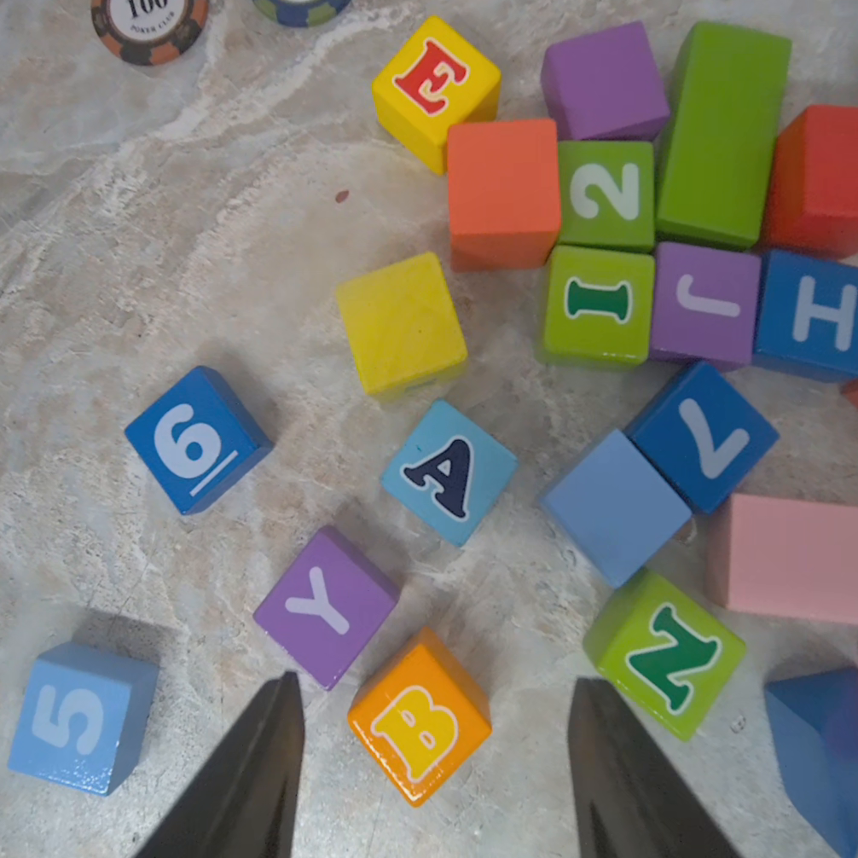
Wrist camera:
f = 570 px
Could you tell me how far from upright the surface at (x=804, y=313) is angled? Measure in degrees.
89°

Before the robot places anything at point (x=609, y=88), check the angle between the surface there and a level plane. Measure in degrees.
1°

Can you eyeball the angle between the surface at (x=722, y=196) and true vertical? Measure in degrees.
89°

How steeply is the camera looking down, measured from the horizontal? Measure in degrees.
86°

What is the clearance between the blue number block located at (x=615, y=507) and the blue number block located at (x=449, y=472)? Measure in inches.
0.4 inches

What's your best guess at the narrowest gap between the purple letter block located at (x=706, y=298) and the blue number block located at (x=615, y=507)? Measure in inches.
0.9 inches

